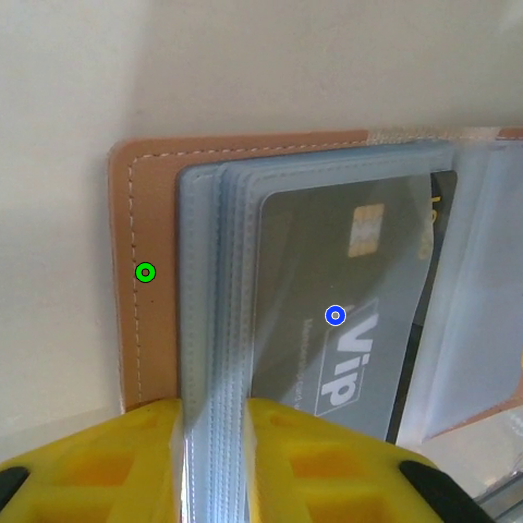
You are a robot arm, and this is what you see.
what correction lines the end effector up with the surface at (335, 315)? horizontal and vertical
right 28mm, up 18mm
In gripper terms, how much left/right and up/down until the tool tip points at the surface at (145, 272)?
left 13mm, up 36mm
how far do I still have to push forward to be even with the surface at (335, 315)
approx. 14mm
